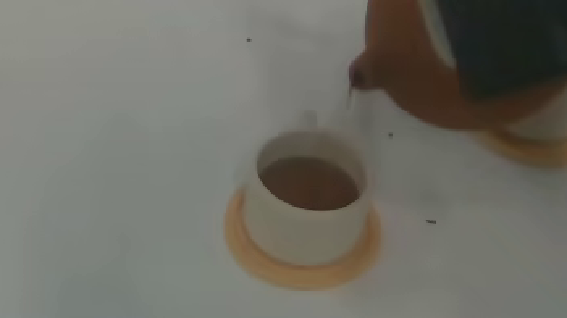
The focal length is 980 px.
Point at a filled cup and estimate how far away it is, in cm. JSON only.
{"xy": [310, 184], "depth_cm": 39.2}
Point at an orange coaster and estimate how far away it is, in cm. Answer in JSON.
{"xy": [301, 263], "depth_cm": 39.1}
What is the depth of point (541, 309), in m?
0.38
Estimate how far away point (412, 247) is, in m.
0.40
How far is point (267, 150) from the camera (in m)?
0.38
